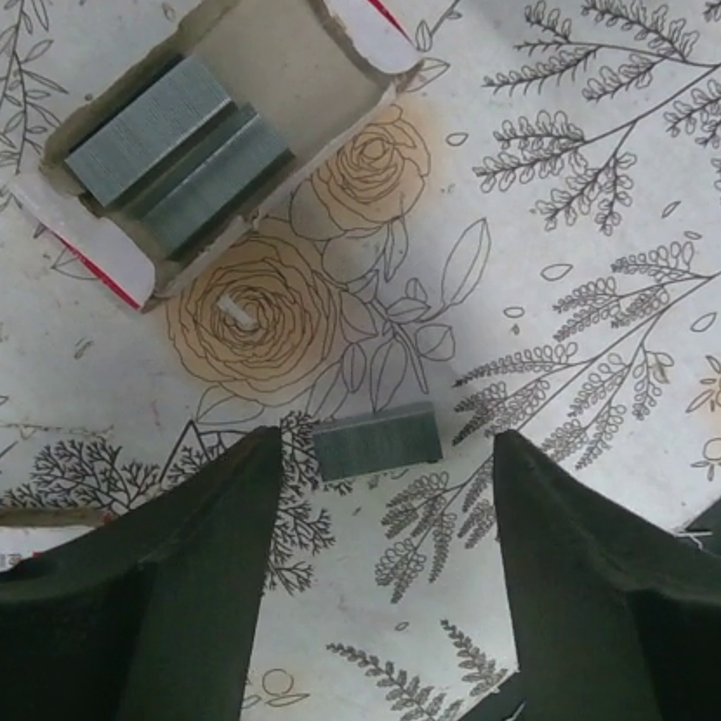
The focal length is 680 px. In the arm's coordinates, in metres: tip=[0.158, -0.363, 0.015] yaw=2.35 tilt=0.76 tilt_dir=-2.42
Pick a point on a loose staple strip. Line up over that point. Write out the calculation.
Loose staple strip: pixel (376, 440)
Where the gripper would land: (382, 439)
Error right in the picture ≈ -0.001 m
Error up in the picture ≈ 0.000 m
Picture right, in the arm's axes = (cos(yaw), sin(yaw)) = (cos(2.35), sin(2.35)) = (-0.703, 0.711)
Picture up, in the arm's axes = (-sin(yaw), cos(yaw)) = (-0.711, -0.703)
Move = error right × picture right + error up × picture up = -0.001 × (-0.703, 0.711) + 0.000 × (-0.711, -0.703) = (0.001, -0.001) m
New position = tip + move = (0.158, -0.363) + (0.001, -0.001) = (0.159, -0.364) m
Distance to move = √(0.001² + (-0.001)²) = 0.001 m
Lined up before moving (within 0.02 m)? 0.001 < 0.02, so yes
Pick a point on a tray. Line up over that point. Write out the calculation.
Tray: pixel (197, 131)
Where the gripper would land: (382, 439)
Error right in the picture ≈ -0.038 m
Error up in the picture ≈ 0.067 m
Picture right, in the arm's axes = (cos(yaw), sin(yaw)) = (cos(2.35), sin(2.35)) = (-0.703, 0.711)
Picture up, in the arm's axes = (-sin(yaw), cos(yaw)) = (-0.711, -0.703)
Move = error right × picture right + error up × picture up = -0.038 × (-0.703, 0.711) + 0.067 × (-0.711, -0.703) = (-0.021, -0.074) m
New position = tip + move = (0.158, -0.363) + (-0.021, -0.074) = (0.137, -0.437) m
Distance to move = √((-0.021)² + (-0.074)²) = 0.077 m
Lined up before moving (within 0.02 m)? 0.077 ≥ 0.02, so no
